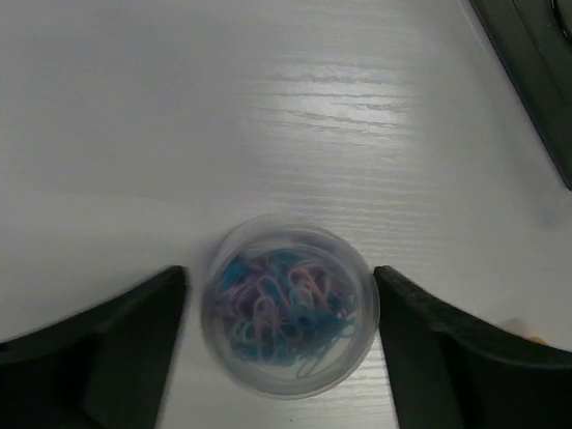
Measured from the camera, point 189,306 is 18 cm away.
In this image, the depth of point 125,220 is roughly 17 cm.
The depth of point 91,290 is 17 cm.
